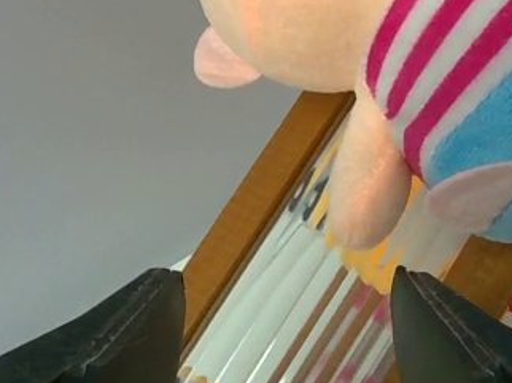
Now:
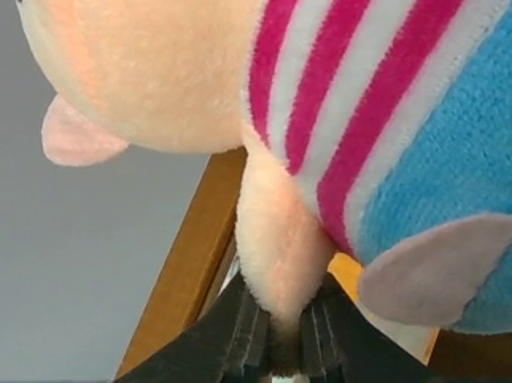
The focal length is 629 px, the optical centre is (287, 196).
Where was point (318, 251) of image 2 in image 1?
[397, 175]
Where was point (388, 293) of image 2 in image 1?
[443, 206]
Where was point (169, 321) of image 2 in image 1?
[255, 216]
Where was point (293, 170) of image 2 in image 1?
[389, 116]
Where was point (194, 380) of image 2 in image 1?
on the gripper
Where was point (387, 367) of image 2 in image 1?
on the gripper
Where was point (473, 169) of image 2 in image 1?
out of view
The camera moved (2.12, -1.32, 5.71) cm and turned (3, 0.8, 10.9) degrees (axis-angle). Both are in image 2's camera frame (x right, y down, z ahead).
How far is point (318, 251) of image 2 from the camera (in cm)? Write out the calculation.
In image 1: (397, 175)
Lens distortion: small
With the camera's turn undone = (397, 175) rotated by (-3, -0.8, -10.9) degrees = (385, 188)
Disparity in x = 385 - 318 = 67 px
Pixels from centre = 385 - 287 = 98 px
Depth = (focal length * move right - pixels from centre * move ahead) / disparity = (629 * 2.12 - 98 * 5.71) / 67 = (1333.48 - 559.58) / 67 = 773.9 / 67 = 11.6 cm
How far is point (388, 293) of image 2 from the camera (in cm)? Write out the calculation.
In image 1: (443, 206)
Lens distortion: small
With the camera's turn undone = (443, 206) rotated by (-3, -0.8, -10.9) degrees = (436, 210)
Disparity in y = 210 - 293 = -83 px
Pixels from centre = 210 - 196 = 14 px
Depth = (focal length * move down - pixels from centre * move ahead) / disparity = (629 * (-1.32) - 14 * 5.71) / (-83) = (-830.28 - 79.94) / (-83) = -910.22 / (-83) = 11.0 cm
